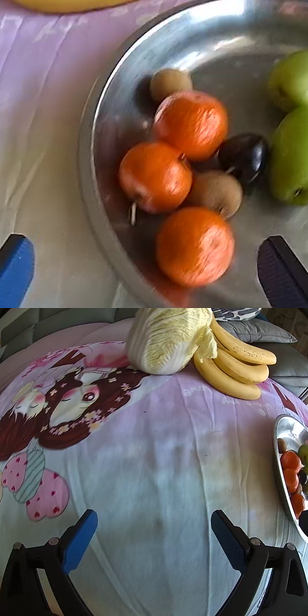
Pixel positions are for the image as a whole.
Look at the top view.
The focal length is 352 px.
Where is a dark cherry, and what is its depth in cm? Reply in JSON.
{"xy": [243, 161], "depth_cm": 17.5}
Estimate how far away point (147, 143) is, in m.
0.179
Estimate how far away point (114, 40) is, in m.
0.255
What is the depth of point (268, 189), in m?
0.193
